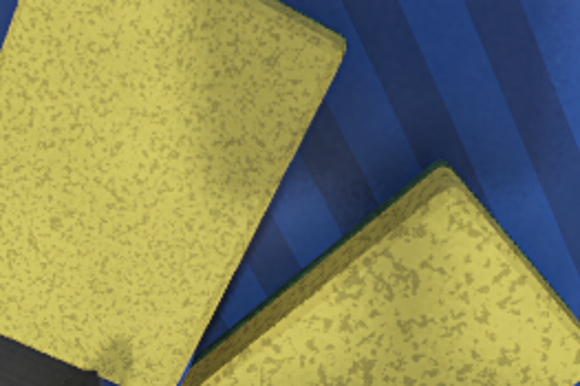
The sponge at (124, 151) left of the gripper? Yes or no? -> Yes.
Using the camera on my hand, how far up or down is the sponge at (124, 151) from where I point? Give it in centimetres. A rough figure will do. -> up: 4
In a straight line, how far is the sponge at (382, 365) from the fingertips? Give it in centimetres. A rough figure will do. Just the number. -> 3
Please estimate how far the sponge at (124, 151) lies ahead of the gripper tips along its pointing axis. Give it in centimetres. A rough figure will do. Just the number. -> 2
